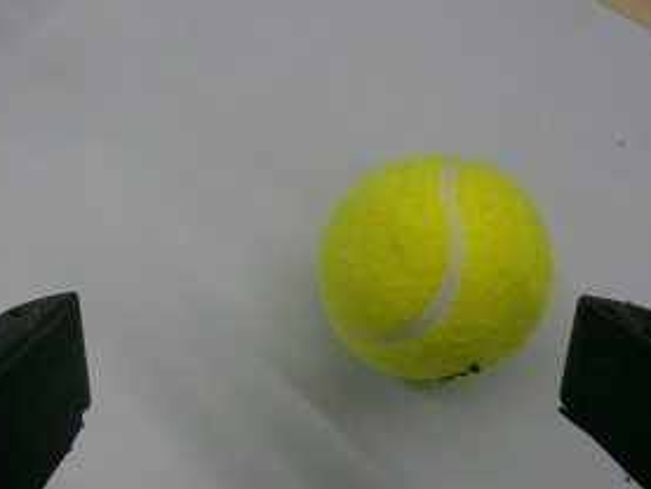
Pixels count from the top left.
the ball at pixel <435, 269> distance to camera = 12.4 cm.
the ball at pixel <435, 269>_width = 6.1 cm.
